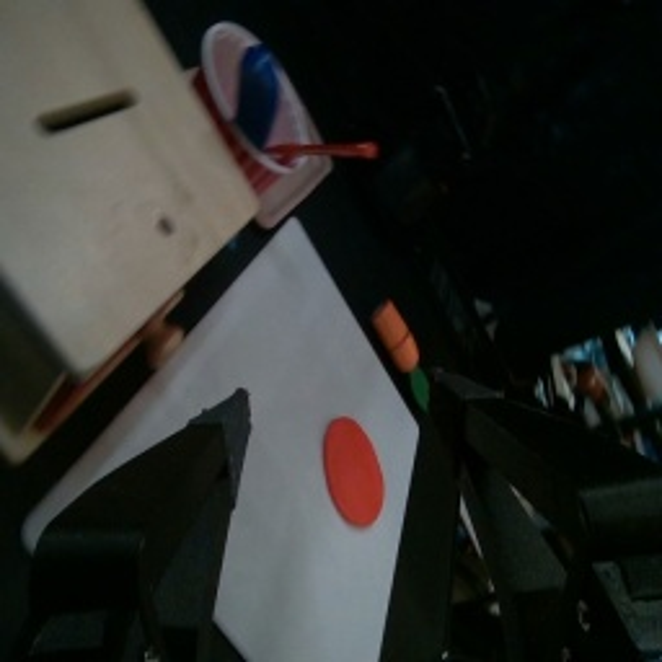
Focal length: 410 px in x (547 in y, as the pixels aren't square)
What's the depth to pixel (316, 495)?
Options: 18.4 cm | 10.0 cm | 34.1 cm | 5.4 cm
34.1 cm
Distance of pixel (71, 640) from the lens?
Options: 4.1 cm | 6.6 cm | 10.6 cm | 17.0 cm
6.6 cm
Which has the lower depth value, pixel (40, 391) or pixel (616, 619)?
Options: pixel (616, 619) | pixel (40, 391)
pixel (616, 619)
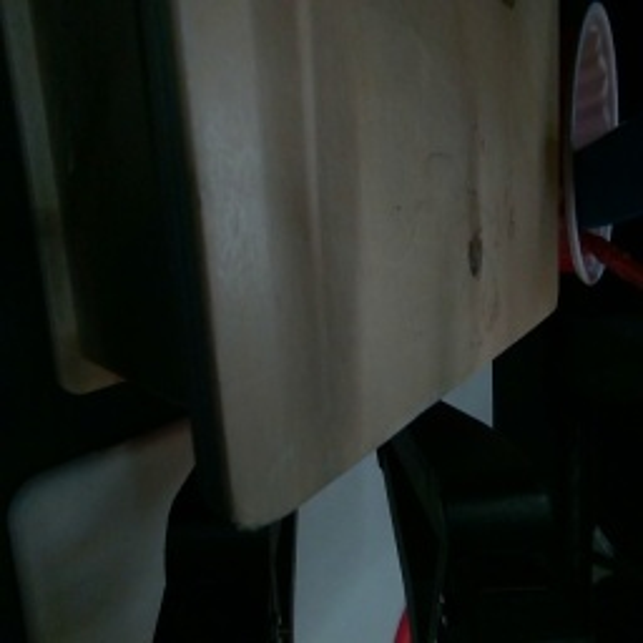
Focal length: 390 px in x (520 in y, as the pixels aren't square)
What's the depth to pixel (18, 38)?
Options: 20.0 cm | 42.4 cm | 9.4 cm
9.4 cm
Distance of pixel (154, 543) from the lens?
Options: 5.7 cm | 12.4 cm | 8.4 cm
12.4 cm
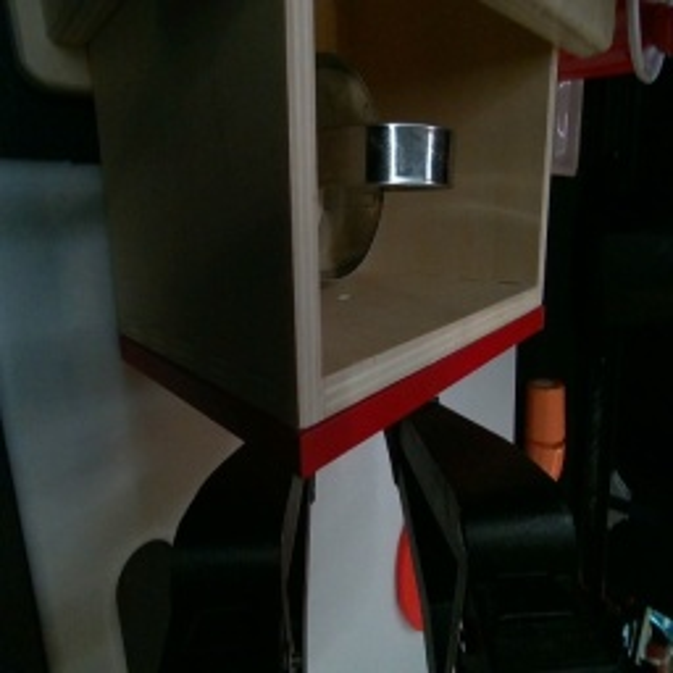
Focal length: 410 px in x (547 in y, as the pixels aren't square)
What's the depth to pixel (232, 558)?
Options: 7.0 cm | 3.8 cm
7.0 cm
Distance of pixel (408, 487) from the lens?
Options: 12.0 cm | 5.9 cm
12.0 cm
